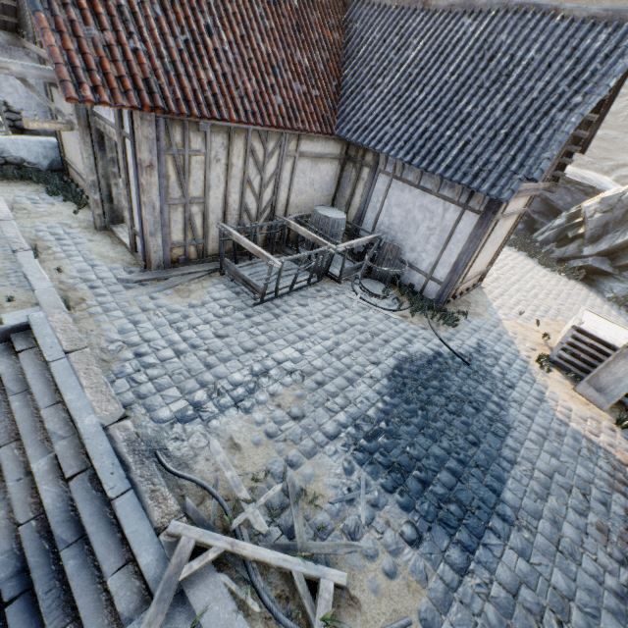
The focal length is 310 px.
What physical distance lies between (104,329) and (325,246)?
4.44 m

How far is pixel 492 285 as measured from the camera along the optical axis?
1016cm

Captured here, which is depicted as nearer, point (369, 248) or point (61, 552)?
point (61, 552)

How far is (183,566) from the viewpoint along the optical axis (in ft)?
9.22

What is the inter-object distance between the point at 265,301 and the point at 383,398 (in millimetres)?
2984

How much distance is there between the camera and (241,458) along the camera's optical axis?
388cm

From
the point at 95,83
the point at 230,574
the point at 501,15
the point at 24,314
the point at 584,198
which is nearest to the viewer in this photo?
the point at 230,574

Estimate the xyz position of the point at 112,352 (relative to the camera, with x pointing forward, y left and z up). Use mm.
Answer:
(4688, 3010, -579)

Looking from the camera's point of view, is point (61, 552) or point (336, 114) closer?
point (61, 552)

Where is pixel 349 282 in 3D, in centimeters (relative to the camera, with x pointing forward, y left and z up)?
(812, -93, 82)

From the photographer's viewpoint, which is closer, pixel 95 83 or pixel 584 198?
pixel 95 83

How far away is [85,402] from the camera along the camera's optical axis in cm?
396

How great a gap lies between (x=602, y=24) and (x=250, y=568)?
10095mm

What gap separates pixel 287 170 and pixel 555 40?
5.72 m

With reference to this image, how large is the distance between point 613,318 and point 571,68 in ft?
27.1

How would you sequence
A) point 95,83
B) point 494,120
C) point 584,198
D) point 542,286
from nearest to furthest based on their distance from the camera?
point 95,83
point 494,120
point 542,286
point 584,198

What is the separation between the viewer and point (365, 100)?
7508 millimetres

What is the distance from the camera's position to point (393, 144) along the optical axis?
6824 millimetres

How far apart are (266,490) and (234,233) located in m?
4.68

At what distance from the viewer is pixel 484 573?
3.49 meters

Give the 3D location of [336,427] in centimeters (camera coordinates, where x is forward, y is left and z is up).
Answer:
(455, -32, -164)

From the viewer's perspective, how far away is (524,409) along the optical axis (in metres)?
5.78

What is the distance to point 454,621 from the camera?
3.10 m
